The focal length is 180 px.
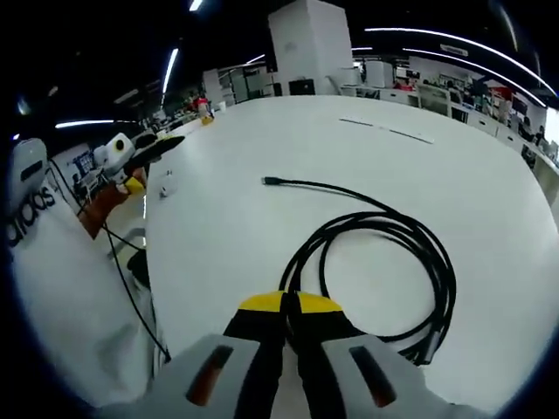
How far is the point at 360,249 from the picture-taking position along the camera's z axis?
0.526 feet

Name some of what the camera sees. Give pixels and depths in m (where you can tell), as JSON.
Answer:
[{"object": "plug", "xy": [271, 181], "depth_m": 0.268}, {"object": "cable", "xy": [397, 253]}]

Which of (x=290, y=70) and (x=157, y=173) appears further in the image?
(x=290, y=70)

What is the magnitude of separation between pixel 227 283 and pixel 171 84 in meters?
7.171

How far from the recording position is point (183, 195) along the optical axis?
295 mm

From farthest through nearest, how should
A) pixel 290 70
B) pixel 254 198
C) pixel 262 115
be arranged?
pixel 290 70 > pixel 262 115 > pixel 254 198

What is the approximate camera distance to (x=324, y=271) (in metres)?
0.147

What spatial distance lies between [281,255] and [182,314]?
113mm

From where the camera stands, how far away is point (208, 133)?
0.689 m

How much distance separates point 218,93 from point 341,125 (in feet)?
24.026

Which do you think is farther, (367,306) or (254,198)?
(254,198)

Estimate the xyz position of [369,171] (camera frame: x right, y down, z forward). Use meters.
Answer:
(0.120, -0.064, 0.258)

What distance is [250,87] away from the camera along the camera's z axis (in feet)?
18.389

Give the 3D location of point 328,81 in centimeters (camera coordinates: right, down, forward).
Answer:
(64.4, -219.0, 244.3)

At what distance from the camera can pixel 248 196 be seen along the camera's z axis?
253 millimetres

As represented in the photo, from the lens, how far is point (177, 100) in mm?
4611

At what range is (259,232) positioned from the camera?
0.198m

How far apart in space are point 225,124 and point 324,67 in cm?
268.4
